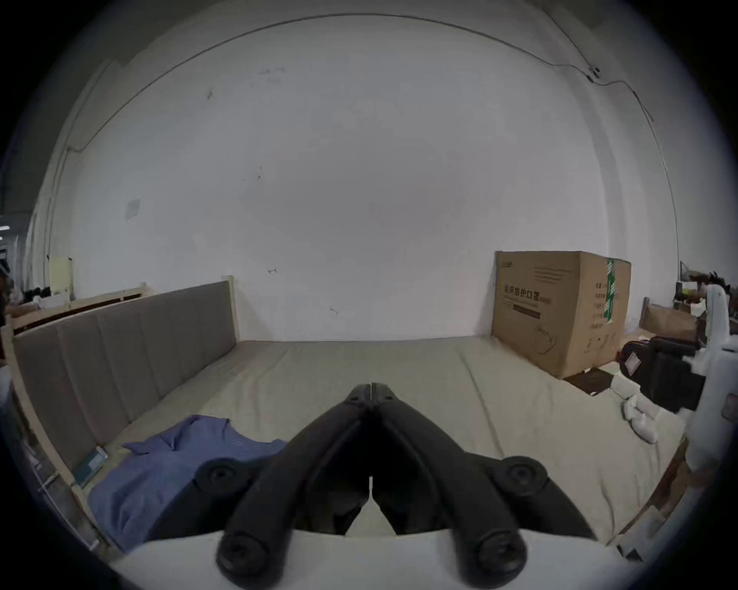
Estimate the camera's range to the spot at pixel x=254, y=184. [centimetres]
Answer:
100.8 centimetres
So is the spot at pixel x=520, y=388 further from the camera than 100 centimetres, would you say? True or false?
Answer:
false
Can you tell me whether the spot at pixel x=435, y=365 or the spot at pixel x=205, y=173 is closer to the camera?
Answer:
the spot at pixel x=435, y=365
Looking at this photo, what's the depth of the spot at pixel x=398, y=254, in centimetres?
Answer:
110.0 centimetres
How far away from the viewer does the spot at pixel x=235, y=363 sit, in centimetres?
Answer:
83.7 centimetres
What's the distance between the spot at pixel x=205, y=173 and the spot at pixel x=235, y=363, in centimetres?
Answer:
116.1 centimetres
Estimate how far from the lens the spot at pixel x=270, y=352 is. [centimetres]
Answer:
98.6 centimetres
